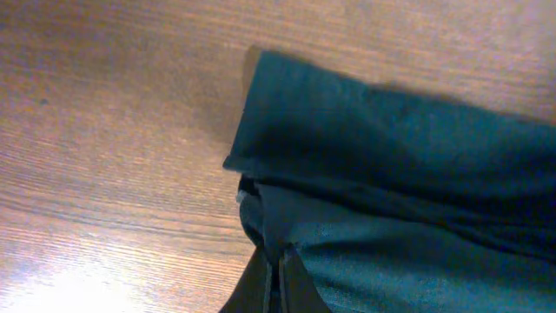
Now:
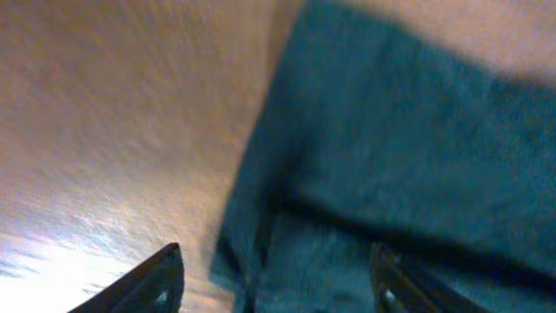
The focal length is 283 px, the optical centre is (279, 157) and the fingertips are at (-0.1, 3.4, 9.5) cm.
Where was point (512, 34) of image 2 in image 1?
[377, 66]
